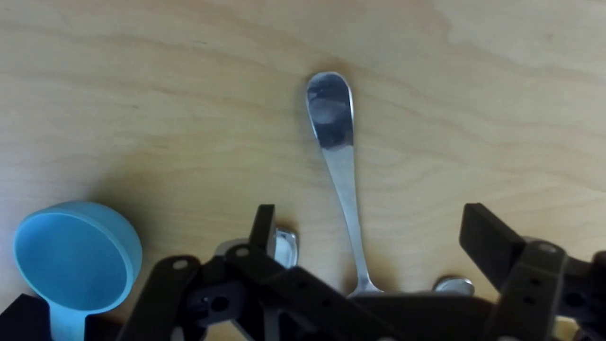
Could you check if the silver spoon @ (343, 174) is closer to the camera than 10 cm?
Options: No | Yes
No
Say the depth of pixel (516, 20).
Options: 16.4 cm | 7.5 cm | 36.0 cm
16.4 cm
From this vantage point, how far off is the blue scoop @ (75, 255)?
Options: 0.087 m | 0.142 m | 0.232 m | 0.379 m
0.232 m
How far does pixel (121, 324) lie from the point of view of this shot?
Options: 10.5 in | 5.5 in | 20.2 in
10.5 in
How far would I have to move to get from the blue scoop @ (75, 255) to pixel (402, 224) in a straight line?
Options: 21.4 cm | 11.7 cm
21.4 cm
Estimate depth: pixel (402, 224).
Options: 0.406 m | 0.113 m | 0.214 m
0.214 m
